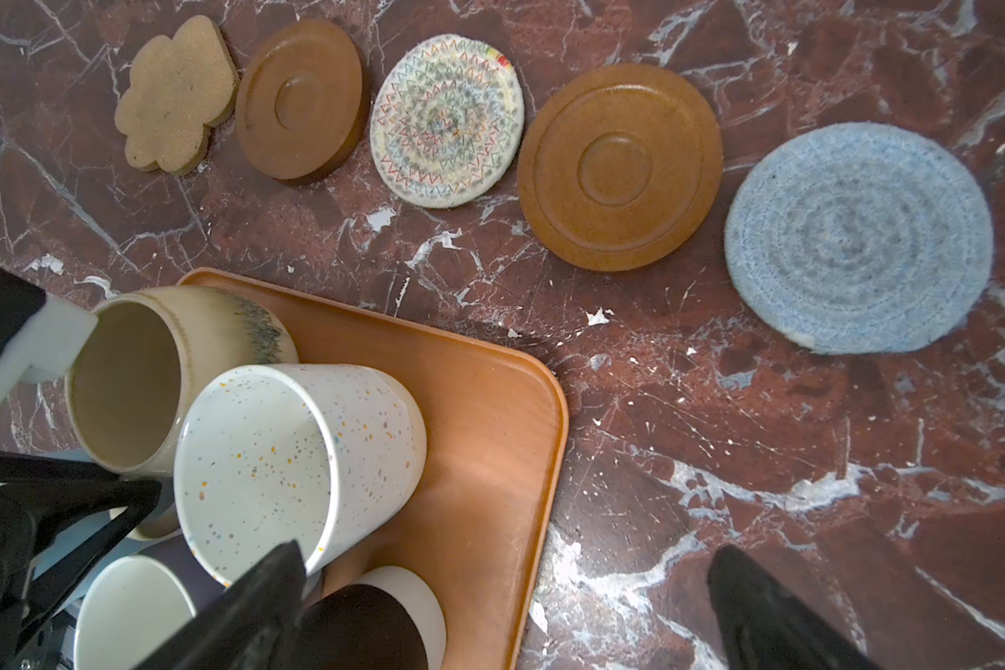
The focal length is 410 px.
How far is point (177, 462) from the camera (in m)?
0.186
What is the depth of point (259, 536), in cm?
20.1
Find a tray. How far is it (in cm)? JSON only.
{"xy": [464, 534], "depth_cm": 24.5}
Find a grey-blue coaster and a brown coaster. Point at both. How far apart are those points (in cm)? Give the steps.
Grey-blue coaster: at (859, 224), depth ≈ 19.8 cm
Brown coaster: at (623, 147), depth ≈ 23.1 cm
Difference across the image ≈ 11.4 cm
Depth difference = 23.1 - 19.8 = 3.3 cm
Total distance = √(difference across the image² + depth difference²) = √(11.4² + 3.3²) = 11.9 cm
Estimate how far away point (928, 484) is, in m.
0.189
